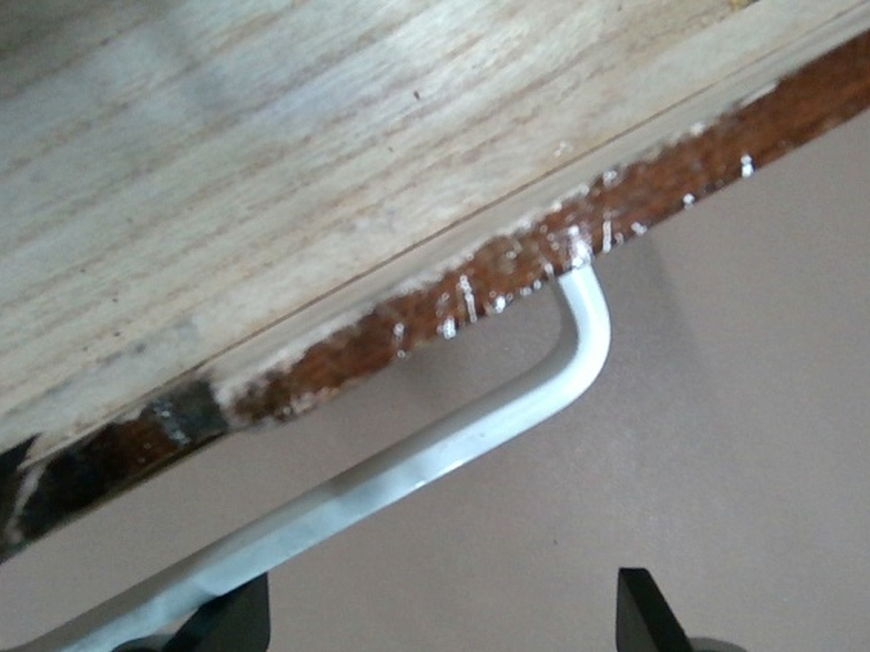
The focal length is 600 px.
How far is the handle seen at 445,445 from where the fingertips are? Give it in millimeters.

I estimate 58 millimeters.

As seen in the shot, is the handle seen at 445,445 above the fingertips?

Yes.

